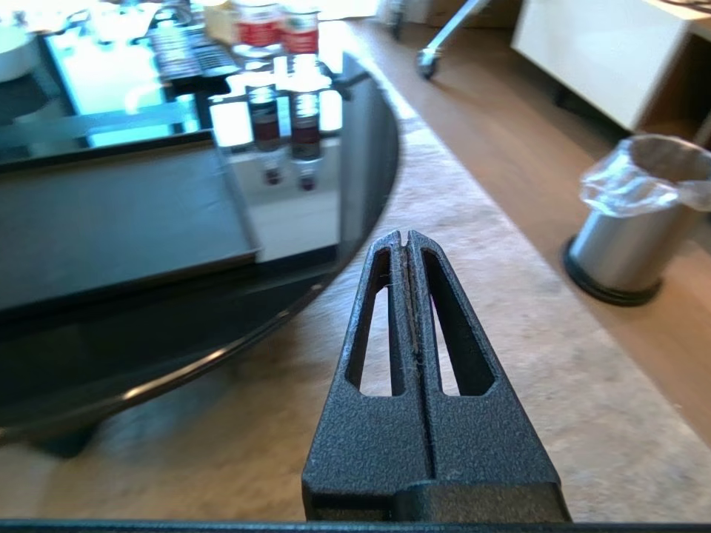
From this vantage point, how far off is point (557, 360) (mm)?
956 mm from the camera.
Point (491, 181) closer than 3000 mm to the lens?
Yes
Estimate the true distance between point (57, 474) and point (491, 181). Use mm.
About 1193 mm, straight-line.
